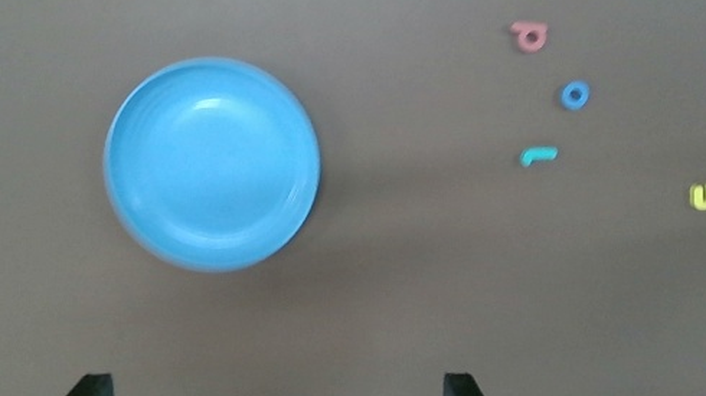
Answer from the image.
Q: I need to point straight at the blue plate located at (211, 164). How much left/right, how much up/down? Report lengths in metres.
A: Left by 0.090m, up by 0.039m
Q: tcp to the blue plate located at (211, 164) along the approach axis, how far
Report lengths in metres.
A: 0.375m
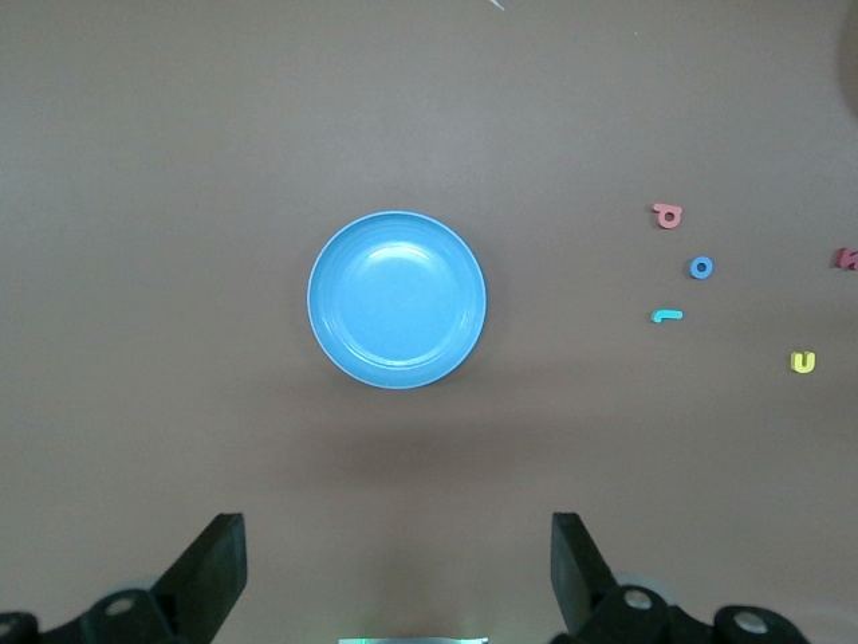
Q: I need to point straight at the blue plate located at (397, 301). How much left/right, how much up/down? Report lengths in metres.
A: Left by 0.031m, up by 0.055m
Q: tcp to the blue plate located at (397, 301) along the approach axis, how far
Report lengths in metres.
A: 0.435m
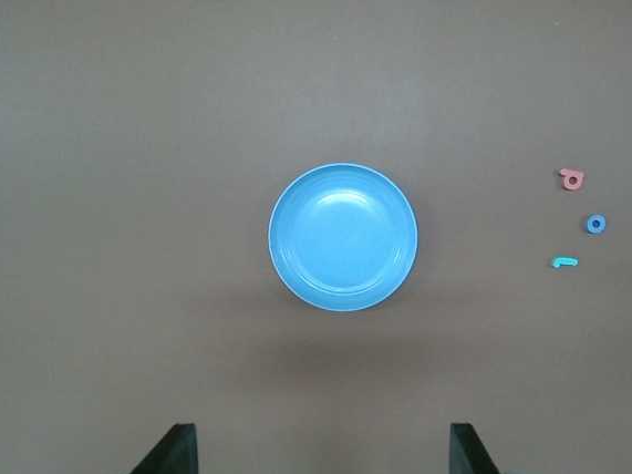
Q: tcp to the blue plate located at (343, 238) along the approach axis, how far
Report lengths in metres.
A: 0.431m
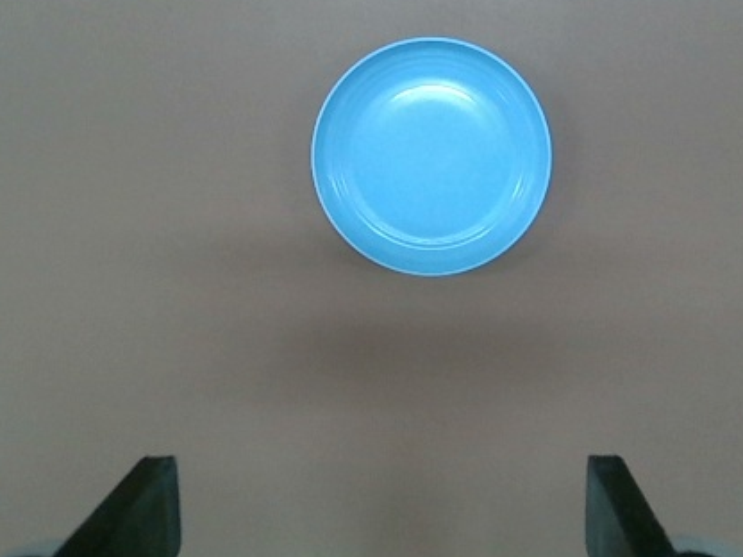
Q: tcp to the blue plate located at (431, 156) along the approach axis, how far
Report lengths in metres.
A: 0.432m
